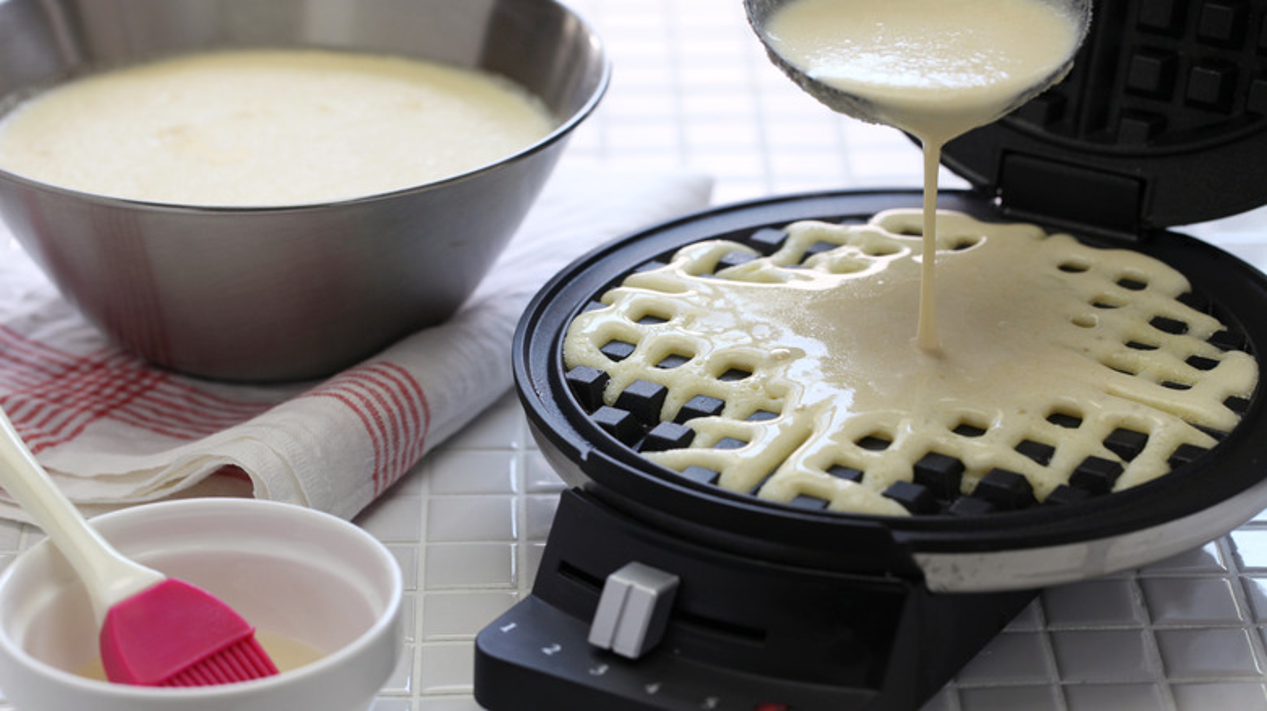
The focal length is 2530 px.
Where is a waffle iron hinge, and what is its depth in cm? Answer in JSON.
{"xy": [1072, 197], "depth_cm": 78.2}
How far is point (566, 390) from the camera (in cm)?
70.1
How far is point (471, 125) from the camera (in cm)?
83.9
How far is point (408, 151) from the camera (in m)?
0.814
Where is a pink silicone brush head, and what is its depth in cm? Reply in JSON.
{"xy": [179, 640], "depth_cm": 61.6}
